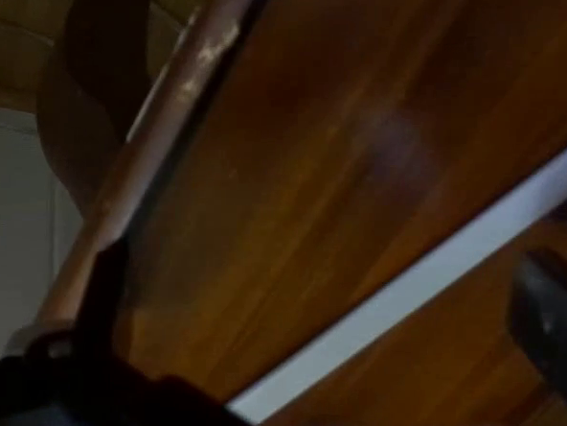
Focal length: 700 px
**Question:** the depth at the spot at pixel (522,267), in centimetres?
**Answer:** 16.5 cm

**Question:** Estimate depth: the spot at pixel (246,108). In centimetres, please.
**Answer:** 14.4 cm

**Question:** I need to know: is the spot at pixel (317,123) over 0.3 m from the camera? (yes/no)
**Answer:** No

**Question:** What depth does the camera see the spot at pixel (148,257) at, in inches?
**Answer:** 6.3 in

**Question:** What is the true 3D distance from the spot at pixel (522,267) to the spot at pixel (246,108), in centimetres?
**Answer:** 7.2 cm

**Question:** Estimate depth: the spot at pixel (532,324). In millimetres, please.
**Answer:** 160 mm

